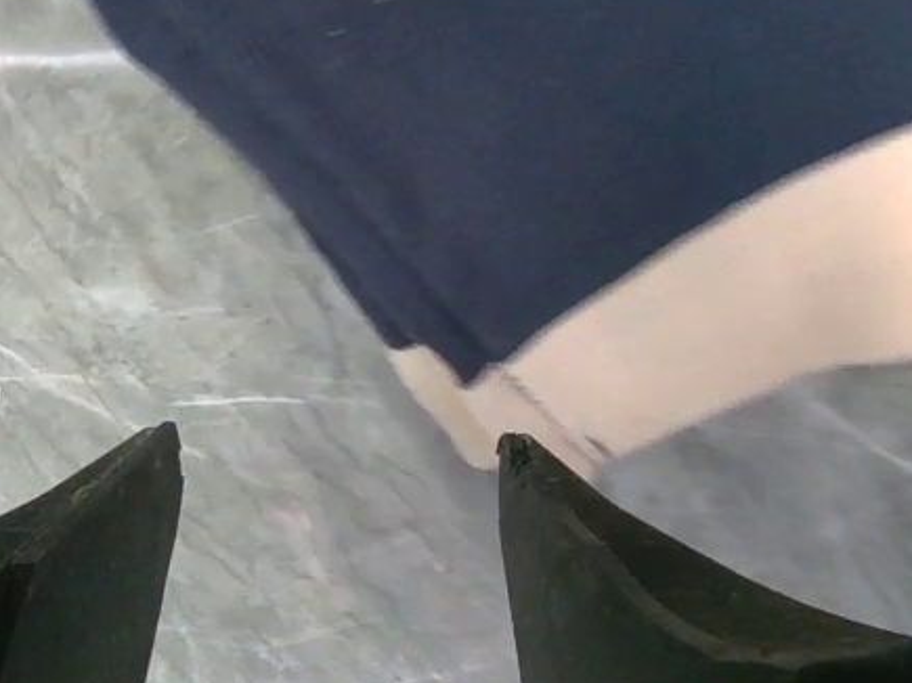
(1) Would a 1 inch advance of the TCP along its approach vector fall short of the navy fabric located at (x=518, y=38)? (Y/N)
Solution: Y
(2) In which direction and by how much should the end effector translate sideways to align with the navy fabric? [inches]
Solution: 1.2 inches to the right
